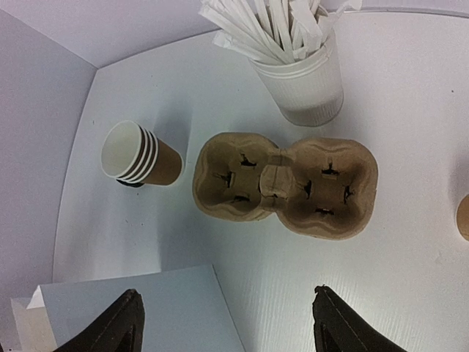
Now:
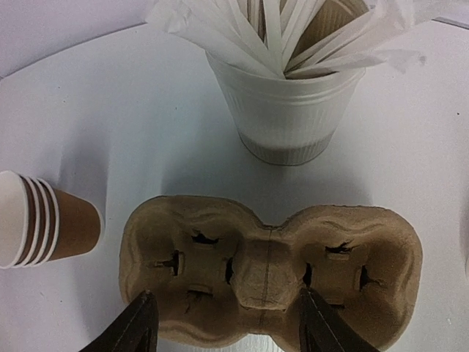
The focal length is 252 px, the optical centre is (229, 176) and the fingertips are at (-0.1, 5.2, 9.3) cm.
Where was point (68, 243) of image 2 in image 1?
[159, 171]
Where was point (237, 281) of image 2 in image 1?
[260, 178]
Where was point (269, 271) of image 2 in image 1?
[277, 170]
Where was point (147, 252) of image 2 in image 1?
[212, 166]
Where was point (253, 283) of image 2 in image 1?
[268, 177]
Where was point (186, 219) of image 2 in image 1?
[235, 144]
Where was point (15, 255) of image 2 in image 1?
[124, 169]
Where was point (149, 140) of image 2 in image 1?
[219, 111]
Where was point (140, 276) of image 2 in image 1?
[206, 179]
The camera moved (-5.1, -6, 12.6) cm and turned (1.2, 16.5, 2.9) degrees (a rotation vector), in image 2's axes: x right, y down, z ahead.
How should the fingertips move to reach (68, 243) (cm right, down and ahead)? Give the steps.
In image 1: (159, 171)
Lens distortion: too large to triangulate
Estimated depth ≈ 20.5 cm
Right of the camera ≈ -15.6 cm
Down from the camera ≈ 6.5 cm
From the fingertips = (right, down, depth) − fingertips = (-15.6, 6.5, 20.5) − (-0.1, 5.2, 9.3) = (-15.5, 1.3, 11.2) cm
Between the fingers? no
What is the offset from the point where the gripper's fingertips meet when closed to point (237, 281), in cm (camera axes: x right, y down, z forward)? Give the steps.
In image 1: (260, 178)
Lens distortion: too large to triangulate
Estimated depth ≈ 15.2 cm
Right of the camera ≈ 0.5 cm
Down from the camera ≈ 6.8 cm
From the fingertips = (right, down, depth) − fingertips = (0.5, 6.8, 15.2) − (-0.1, 5.2, 9.3) = (0.6, 1.6, 5.9) cm
Between the fingers? no
